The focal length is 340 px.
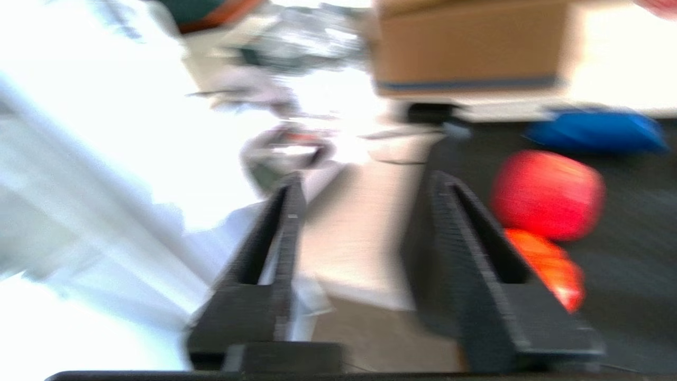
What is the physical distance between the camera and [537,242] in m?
0.309

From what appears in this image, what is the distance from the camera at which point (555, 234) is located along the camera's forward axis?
1.026 ft

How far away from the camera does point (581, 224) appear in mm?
305

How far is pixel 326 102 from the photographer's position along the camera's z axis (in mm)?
582

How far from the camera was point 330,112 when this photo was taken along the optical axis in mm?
587

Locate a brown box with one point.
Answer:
(465,47)

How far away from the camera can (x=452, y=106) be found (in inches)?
20.11
